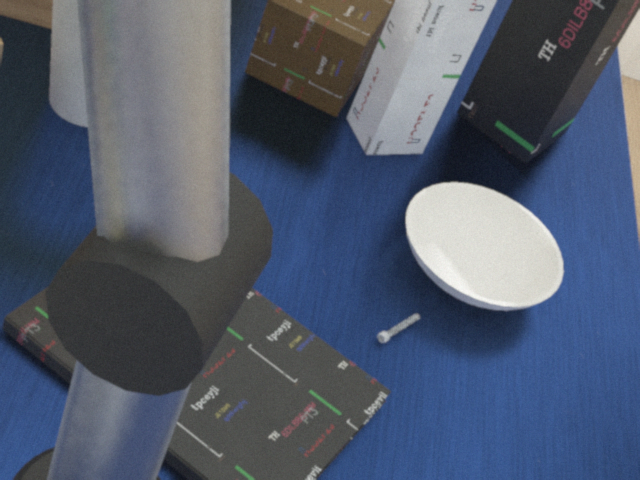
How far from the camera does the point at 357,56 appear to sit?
2.488 ft

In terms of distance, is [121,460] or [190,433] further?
[190,433]

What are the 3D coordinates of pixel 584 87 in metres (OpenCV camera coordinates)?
(0.191, -0.110, 0.815)

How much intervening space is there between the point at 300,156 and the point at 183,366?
0.403 metres

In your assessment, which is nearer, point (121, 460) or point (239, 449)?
point (121, 460)

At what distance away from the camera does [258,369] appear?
1.974ft

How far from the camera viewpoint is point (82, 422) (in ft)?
1.371

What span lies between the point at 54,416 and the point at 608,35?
451 millimetres

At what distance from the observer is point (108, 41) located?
307 mm

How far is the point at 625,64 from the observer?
2.590 meters

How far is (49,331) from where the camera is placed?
577 mm

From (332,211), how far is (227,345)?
15.0cm

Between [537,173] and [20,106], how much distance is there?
1.202 ft

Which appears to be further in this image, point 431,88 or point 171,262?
point 431,88

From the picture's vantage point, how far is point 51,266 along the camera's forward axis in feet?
2.037

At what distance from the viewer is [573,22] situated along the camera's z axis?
29.67 inches

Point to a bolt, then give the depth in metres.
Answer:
(397, 328), 0.662 metres

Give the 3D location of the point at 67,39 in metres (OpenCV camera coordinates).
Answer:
(-0.148, -0.118, 0.662)
